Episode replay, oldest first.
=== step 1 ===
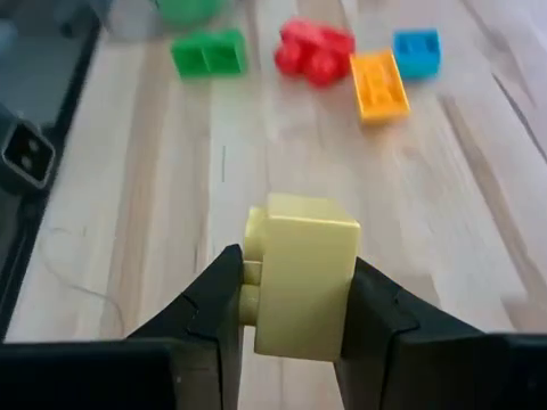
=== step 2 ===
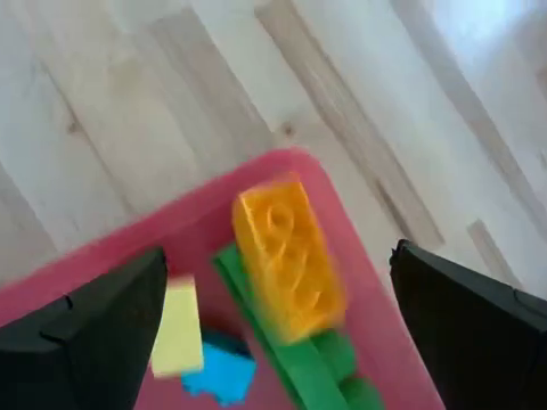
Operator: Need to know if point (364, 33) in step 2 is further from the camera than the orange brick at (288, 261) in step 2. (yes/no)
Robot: Yes
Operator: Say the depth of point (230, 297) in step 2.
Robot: Roughly 21.1 centimeters
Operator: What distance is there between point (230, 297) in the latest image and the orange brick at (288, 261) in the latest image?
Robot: Roughly 6.0 centimeters
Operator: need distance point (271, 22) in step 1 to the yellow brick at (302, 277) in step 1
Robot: Roughly 35.7 centimeters
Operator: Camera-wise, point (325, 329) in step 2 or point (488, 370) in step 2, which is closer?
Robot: Point (488, 370) in step 2
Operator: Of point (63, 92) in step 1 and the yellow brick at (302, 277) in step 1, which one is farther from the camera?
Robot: Point (63, 92) in step 1
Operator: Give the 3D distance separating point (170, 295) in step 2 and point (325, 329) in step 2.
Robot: Roughly 8.1 centimeters
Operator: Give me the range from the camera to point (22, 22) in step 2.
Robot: Roughly 19.7 centimeters
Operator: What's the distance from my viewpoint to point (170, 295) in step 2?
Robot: Roughly 15.3 centimeters
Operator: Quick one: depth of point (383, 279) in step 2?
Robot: Roughly 23.6 centimeters
